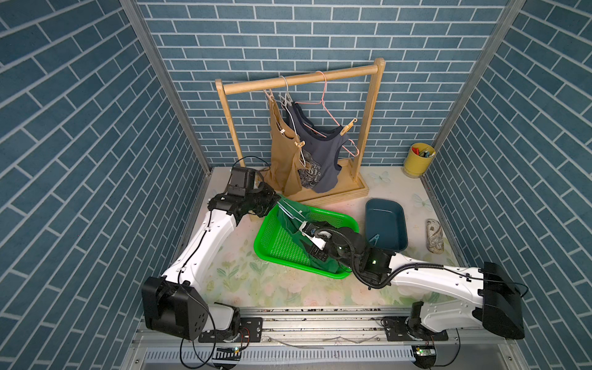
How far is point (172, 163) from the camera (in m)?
0.961
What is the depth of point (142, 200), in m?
0.780
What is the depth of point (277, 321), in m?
0.780
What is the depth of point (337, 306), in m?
0.809
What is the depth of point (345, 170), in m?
1.218
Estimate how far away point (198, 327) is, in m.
0.439
